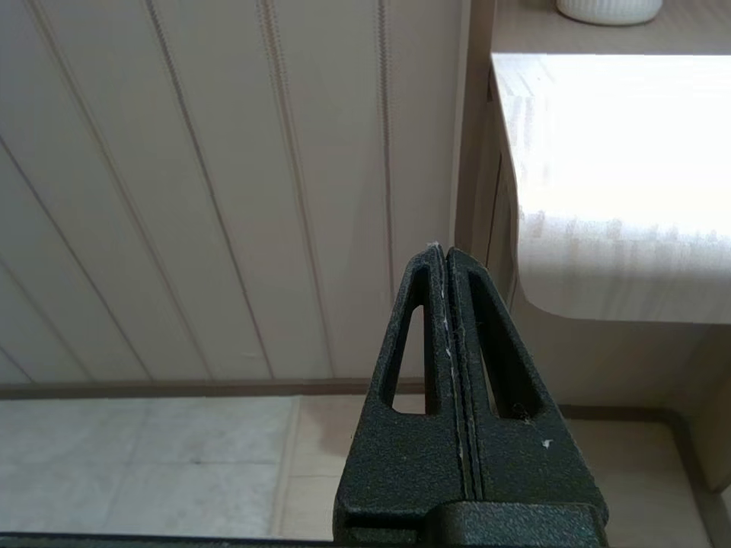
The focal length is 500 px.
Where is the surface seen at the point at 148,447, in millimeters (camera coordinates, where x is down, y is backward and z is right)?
(386, -1125, -479)

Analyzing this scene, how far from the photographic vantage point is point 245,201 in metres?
0.765

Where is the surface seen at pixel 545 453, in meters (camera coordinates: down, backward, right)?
(0.027, -0.072, 0.027)

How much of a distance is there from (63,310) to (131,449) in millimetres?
345

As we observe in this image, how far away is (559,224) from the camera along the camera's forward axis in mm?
255

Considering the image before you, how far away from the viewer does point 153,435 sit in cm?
114.3

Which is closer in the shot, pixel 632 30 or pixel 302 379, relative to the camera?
pixel 632 30

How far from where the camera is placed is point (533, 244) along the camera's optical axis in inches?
10.14

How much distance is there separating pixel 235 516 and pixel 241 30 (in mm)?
877

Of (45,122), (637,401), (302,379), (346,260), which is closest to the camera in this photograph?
(45,122)

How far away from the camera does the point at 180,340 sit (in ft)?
3.486

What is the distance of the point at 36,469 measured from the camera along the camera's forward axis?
3.689 feet

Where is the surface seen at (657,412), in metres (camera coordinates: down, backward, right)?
(0.292, -0.988, 0.614)

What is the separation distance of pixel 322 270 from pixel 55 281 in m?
0.500

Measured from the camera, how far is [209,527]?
0.985 m

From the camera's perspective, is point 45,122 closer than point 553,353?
Yes

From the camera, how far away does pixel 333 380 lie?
44.53 inches

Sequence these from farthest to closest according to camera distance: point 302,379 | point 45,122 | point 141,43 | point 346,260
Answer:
1. point 302,379
2. point 346,260
3. point 45,122
4. point 141,43

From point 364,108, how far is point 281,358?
628mm

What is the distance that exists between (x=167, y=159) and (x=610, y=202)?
630mm

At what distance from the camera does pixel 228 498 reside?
1.024 metres

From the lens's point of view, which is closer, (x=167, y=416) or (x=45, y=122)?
(x=45, y=122)

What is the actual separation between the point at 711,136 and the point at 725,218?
7.2cm
